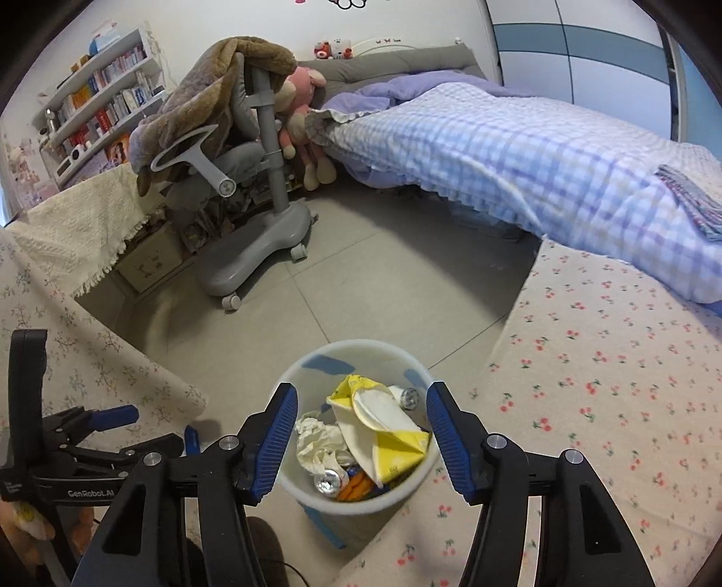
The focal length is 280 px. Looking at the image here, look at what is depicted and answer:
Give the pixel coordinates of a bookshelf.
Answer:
[99,109]

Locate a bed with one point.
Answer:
(519,149)

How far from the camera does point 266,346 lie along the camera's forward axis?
30.28 inches

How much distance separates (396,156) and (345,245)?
1.275ft

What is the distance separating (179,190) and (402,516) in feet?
3.502

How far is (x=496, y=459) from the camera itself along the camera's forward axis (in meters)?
0.068

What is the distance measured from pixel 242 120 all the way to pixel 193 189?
0.282m

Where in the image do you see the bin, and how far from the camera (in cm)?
[312,393], 33.5 cm

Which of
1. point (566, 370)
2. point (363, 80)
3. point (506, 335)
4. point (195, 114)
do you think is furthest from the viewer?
point (363, 80)

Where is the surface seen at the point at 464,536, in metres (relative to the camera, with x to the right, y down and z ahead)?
(0.075, 0.163, 0.150)

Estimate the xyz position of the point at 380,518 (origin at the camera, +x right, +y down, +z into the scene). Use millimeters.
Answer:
(25, 284, 322)

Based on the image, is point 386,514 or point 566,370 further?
point 386,514

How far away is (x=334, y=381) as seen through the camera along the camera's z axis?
0.351 metres

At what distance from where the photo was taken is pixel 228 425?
619 millimetres

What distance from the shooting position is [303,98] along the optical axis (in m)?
1.059

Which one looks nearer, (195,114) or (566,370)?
(566,370)

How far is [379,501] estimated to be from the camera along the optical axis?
0.196 meters

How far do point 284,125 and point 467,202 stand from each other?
1.108 metres

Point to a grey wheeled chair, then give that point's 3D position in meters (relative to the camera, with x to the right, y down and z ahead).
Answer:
(257, 221), at (-0.482, -0.440, 1.152)

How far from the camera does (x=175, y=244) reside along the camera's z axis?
1271mm

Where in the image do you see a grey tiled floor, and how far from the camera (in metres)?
(397, 289), 0.798 metres

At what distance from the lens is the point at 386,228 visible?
3.397ft
